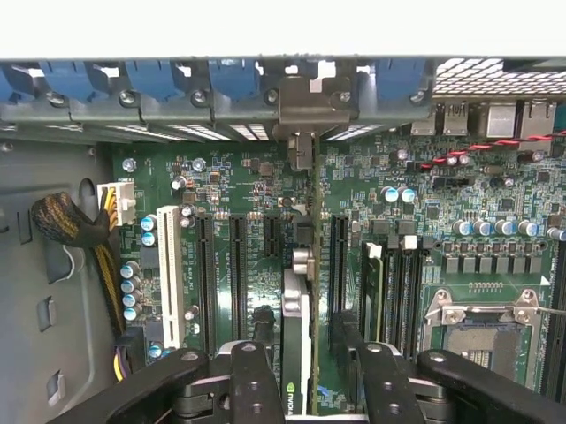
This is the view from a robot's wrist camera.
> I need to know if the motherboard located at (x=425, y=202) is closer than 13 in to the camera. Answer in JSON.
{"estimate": true}
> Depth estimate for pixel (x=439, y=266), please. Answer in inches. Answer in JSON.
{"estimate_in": 9}
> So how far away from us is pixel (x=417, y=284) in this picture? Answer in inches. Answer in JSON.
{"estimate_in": 9}
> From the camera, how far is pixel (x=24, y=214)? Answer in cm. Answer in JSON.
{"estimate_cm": 15}
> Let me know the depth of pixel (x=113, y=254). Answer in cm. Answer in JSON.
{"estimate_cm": 21}
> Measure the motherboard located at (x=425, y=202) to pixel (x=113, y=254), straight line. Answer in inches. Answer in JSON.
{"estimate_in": 8}
